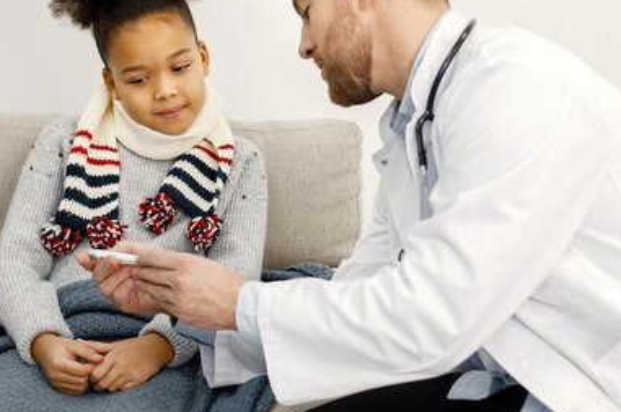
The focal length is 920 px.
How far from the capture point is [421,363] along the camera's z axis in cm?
113

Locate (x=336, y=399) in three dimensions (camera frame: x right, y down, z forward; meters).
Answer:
(0.04, 0.30, 1.46)

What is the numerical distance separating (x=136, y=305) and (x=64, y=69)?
1103mm

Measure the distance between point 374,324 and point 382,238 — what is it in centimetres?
47

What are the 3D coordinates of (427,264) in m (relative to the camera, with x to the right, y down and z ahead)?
(0.14, 0.07, 1.12)

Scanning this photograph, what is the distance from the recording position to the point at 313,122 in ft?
7.02

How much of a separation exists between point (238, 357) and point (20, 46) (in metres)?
1.21

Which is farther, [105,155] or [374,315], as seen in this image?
[105,155]

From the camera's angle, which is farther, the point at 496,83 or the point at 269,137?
the point at 269,137

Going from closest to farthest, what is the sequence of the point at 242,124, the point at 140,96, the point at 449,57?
1. the point at 449,57
2. the point at 140,96
3. the point at 242,124

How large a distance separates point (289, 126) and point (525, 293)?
1.07 metres

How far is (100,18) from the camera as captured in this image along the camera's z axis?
72.0 inches

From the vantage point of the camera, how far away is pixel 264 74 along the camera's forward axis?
2.36m

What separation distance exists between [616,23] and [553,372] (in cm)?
149

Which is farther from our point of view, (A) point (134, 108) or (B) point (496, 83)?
(A) point (134, 108)

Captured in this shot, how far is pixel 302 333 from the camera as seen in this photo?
1.18m

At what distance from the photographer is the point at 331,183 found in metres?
2.07

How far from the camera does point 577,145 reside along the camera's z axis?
112cm

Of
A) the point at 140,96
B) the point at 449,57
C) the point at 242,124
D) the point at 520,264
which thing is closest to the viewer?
the point at 520,264

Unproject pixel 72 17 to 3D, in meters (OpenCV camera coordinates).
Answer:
(-0.48, -0.38, 1.87)

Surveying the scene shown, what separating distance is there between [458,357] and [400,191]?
391 mm

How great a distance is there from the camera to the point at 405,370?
3.74 feet

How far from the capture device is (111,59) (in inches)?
71.3
